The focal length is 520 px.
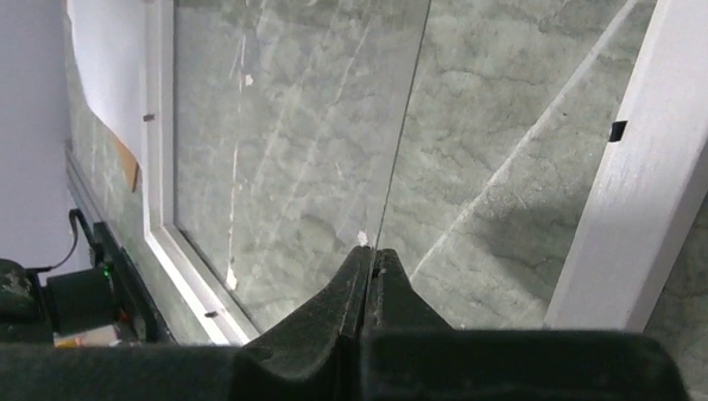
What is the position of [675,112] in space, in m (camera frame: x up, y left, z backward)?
(0.016, -0.060, -0.090)

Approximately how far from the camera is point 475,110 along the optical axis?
0.148 metres

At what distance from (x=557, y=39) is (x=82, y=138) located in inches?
25.96

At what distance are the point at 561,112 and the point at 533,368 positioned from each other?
0.108 meters

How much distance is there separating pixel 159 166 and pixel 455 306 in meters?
0.277

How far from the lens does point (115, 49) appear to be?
0.453 m

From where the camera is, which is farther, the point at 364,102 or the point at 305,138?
the point at 305,138

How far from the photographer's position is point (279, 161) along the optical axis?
25.0cm

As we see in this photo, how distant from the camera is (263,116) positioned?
25.8 centimetres

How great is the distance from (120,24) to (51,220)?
468mm

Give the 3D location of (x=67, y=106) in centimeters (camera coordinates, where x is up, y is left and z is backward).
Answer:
(12.7, 38.3, -71.7)

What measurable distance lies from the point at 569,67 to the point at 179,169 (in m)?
0.304

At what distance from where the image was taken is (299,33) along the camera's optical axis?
220 millimetres

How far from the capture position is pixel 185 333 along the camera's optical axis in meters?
0.420

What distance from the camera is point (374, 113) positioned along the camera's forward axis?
187mm

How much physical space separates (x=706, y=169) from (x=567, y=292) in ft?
0.137

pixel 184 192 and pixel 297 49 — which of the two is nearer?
pixel 297 49

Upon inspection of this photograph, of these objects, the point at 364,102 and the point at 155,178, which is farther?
the point at 155,178

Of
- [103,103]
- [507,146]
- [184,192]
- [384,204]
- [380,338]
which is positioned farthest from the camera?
[103,103]

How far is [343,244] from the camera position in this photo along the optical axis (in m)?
0.215

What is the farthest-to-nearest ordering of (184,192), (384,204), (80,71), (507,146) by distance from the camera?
(80,71) → (184,192) → (384,204) → (507,146)

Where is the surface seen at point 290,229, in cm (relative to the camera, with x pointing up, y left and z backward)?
(-1.4, 3.0, -25.1)

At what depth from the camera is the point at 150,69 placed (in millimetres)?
347
